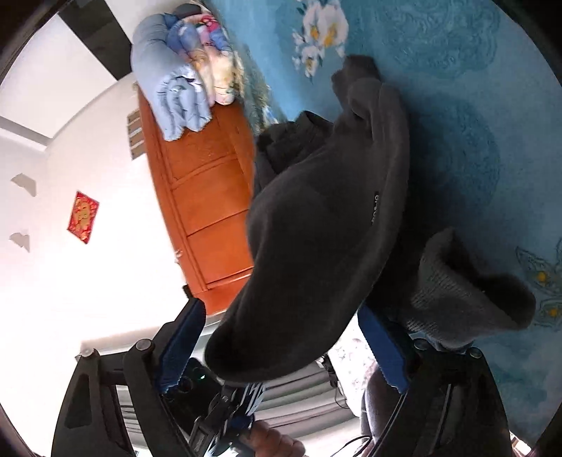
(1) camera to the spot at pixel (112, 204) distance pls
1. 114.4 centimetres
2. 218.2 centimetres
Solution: 1.
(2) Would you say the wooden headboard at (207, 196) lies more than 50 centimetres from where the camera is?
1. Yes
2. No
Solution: 1.
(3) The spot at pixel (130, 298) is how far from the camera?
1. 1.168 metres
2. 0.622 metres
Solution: 1.
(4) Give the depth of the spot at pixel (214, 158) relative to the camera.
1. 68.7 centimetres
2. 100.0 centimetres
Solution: 2.
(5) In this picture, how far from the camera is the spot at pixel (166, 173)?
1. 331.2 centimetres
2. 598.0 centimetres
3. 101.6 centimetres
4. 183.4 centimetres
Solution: 3.
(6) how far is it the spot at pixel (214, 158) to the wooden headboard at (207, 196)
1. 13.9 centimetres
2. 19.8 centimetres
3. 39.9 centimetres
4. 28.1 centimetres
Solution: 2.
